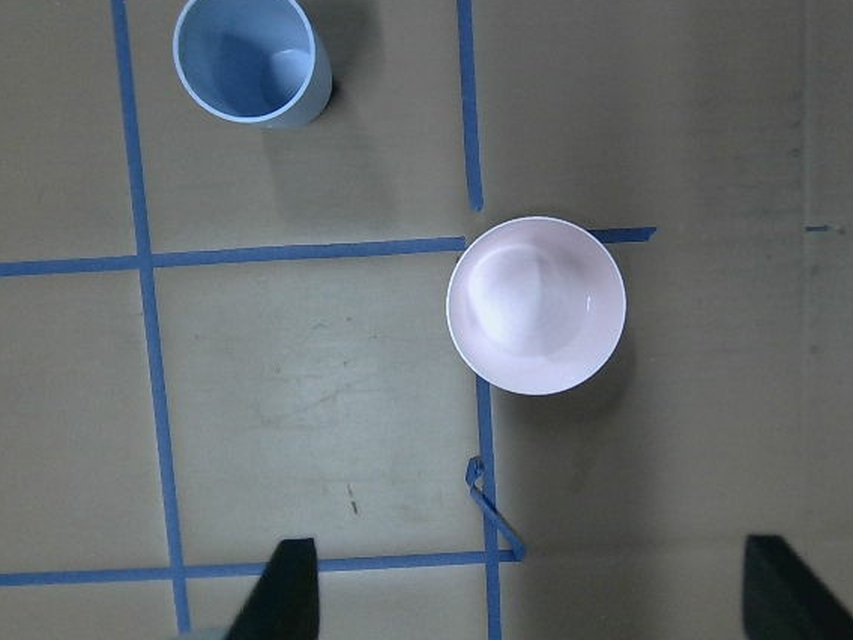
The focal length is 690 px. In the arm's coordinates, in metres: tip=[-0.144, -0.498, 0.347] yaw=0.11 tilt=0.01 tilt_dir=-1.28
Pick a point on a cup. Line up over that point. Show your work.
Cup: pixel (251, 59)
Spot straight below the gripper: (496, 318)
Error right in the image ≈ -0.165 m
Error up in the image ≈ 0.181 m
Image right, in the arm's axes = (cos(yaw), sin(yaw)) = (cos(0.11), sin(0.11)) = (0.994, 0.110)
Image up, in the arm's axes = (-sin(yaw), cos(yaw)) = (-0.110, 0.994)
Move = error right × image right + error up × image up = -0.165 × (0.994, 0.110) + 0.181 × (-0.110, 0.994) = (-0.184, 0.162) m
Goal = tip + move = (-0.144, -0.498) + (-0.184, 0.162) = (-0.328, -0.336) m
Length of the move = √((-0.184)² + 0.162²) = 0.245 m
Lined up to begin with (within 0.02 m)? 0.245 ≥ 0.02, so no
